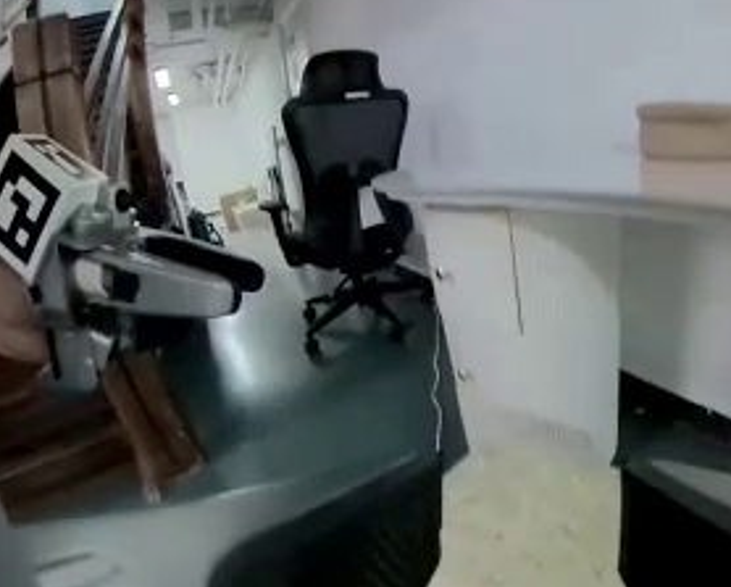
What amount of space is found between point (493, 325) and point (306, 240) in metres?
1.130

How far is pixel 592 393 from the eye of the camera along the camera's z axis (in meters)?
0.690

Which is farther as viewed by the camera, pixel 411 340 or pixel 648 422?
pixel 411 340

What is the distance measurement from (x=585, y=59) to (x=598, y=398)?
33.68 inches

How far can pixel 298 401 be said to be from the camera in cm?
160.6

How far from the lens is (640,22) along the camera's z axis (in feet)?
2.074

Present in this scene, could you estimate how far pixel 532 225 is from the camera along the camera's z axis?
0.584 m

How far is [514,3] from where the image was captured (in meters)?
0.976

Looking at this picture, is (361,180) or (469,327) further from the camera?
(361,180)

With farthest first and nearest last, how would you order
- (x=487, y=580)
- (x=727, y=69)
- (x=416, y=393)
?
(x=416, y=393) → (x=727, y=69) → (x=487, y=580)

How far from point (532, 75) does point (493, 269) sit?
29.55 inches

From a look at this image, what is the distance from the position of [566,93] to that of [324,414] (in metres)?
1.335

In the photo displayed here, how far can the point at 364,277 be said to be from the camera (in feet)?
6.462

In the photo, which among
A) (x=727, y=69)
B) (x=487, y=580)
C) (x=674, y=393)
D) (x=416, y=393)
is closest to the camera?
(x=487, y=580)

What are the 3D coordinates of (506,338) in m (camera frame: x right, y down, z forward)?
(0.249, 0.085, 0.691)

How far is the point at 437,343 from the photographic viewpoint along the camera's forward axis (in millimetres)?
1674

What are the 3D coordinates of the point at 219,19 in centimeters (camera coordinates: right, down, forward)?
(-181.4, -288.7, 405.6)

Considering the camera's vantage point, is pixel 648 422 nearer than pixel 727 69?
No

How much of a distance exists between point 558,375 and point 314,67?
138.8cm

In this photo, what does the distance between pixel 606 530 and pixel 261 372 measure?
167.7 centimetres

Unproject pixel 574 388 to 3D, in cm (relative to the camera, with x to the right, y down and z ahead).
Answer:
(38.9, 19.3, 68.3)

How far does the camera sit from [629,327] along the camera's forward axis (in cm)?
94.8

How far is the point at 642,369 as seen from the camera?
94.4cm
